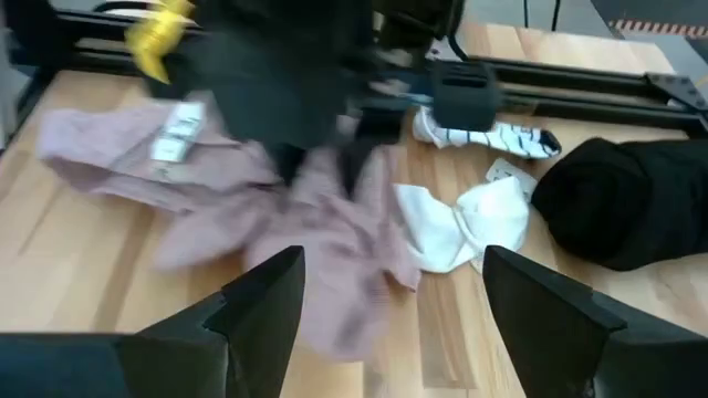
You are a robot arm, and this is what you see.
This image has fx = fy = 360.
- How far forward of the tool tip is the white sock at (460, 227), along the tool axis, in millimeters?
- Roughly 192 mm ahead of the tips.
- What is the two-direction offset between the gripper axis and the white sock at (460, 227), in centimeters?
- Shift 7.8 cm to the right and 7.7 cm down.
